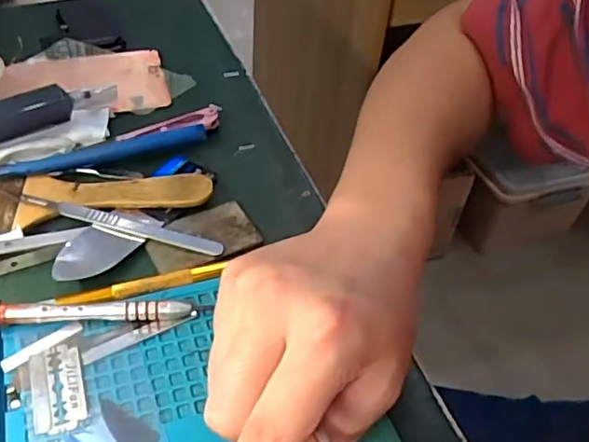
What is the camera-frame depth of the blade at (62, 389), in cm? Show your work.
Opposite edges: (51, 348), (62, 432)
True size across the view ~ 3.8 cm
Apparent size = sqrt((62 - 51)**2 + (432 - 348)**2) = 85 px
Focal length ~ 580 px
Distance from the camera = focal length * true size / apparent size = 580 * 3.8 / 85 = 25.9 cm
